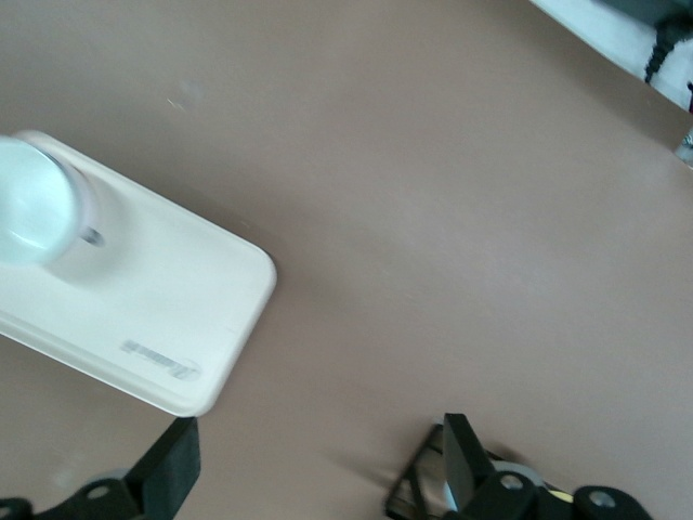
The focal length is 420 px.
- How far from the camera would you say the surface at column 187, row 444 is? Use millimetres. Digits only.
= 140
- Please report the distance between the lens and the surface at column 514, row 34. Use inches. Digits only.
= 17.5
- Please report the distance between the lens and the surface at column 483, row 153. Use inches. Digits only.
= 18.2
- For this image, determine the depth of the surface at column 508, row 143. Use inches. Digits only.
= 18.1
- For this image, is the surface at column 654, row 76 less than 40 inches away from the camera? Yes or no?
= yes
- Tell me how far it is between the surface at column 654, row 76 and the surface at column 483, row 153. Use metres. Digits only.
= 0.203
